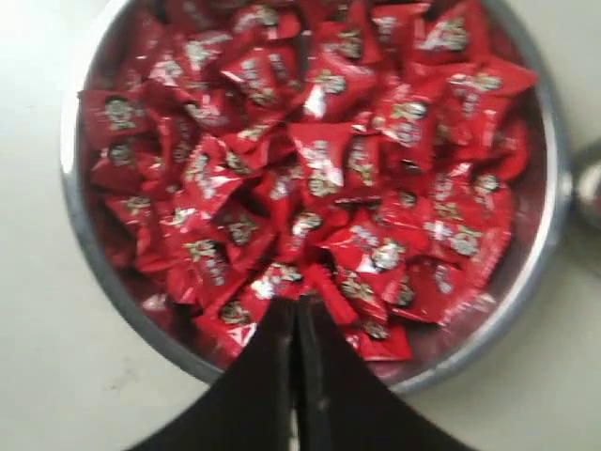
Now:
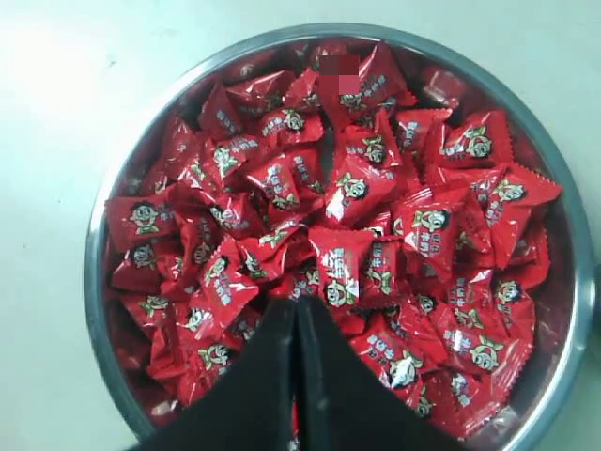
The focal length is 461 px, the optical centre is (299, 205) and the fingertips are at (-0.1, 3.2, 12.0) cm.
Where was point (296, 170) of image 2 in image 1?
[272, 66]
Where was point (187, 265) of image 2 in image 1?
[167, 164]
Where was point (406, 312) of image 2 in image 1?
[388, 205]
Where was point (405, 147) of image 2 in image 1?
[382, 43]
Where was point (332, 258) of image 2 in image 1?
[313, 150]
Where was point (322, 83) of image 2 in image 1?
out of view
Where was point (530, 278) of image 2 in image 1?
[507, 170]
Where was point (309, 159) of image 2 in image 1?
[285, 55]
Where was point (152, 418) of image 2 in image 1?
[146, 311]
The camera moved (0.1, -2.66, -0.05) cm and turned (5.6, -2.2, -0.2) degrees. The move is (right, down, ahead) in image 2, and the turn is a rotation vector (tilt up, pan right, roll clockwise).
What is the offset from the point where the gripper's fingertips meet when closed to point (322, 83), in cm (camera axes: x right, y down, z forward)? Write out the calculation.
In image 1: out of view, so can't triangulate
Depth ≈ 24.0 cm
Right of the camera = (x - centre x) × depth / focal length = (322 - 299) × 24.0 / 461 = 1.2 cm
Down from the camera = (y - centre y) × depth / focal length = (83 - 205) × 24.0 / 461 = -6.4 cm
Offset = (right, down, depth) - fingertips = (1.2, -6.4, 24.0) - (-0.1, 3.2, 12.0) = (1.3, -9.6, 12.0) cm
Would the fingertips close on that exact spot? no
